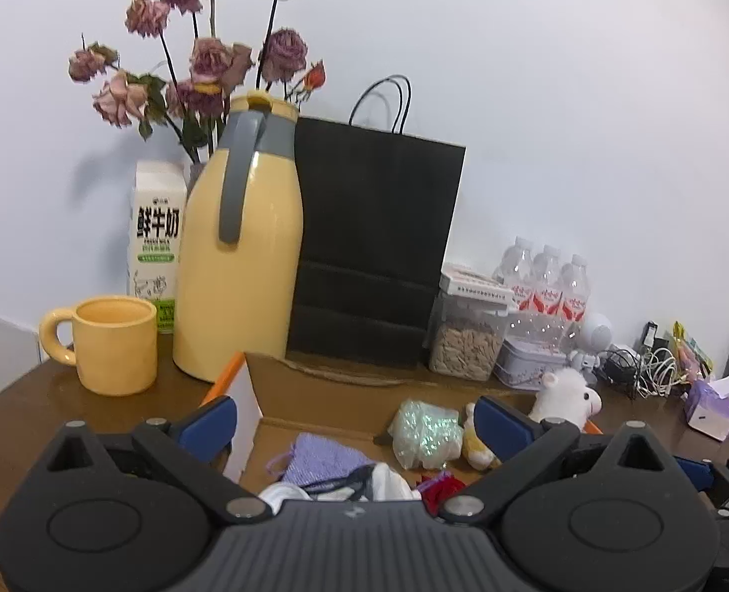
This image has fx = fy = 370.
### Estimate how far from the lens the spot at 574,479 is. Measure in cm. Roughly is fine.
Approximately 6 cm.

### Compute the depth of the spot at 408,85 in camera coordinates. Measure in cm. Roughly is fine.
Looks like 55 cm.

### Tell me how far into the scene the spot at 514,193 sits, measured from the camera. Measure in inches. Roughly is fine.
Maybe 24 in.

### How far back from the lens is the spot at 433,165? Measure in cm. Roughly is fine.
The camera is 48 cm from the spot at 433,165.

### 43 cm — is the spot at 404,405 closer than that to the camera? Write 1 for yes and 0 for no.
1

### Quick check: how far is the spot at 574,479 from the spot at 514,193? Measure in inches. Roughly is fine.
It's about 25 in.

